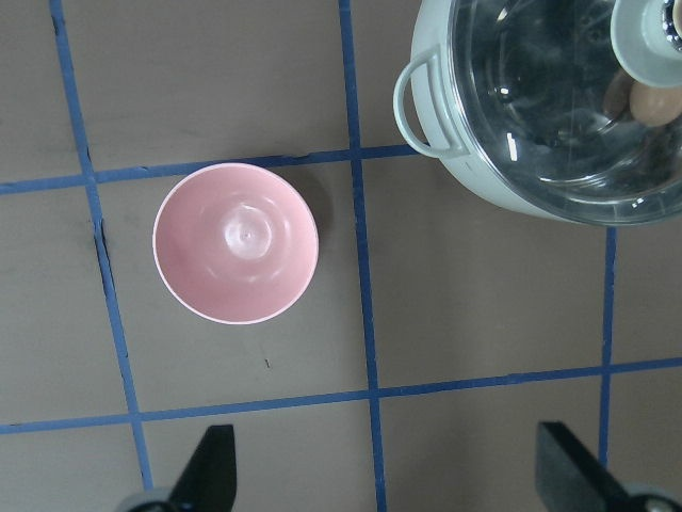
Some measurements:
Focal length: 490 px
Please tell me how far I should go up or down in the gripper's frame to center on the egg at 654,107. up 0.150 meters
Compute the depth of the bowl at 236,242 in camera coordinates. about 0.448 meters
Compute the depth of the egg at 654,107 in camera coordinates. about 0.378 meters
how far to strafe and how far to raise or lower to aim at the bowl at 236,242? left 0.111 meters; up 0.040 meters
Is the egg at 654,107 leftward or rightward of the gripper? right
